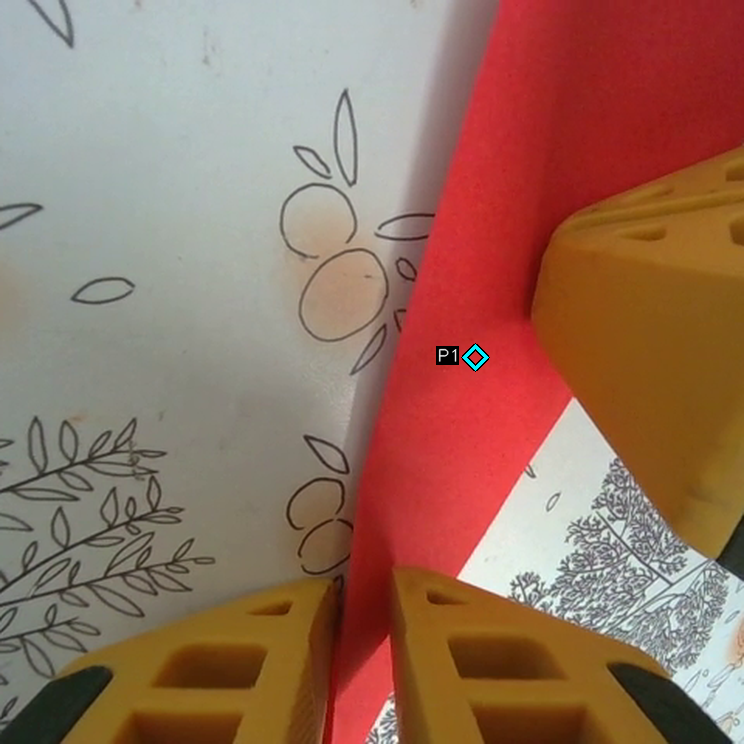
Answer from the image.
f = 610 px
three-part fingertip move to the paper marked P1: 0.02 m to the right, then 0.04 m up, then 0.01 m forward
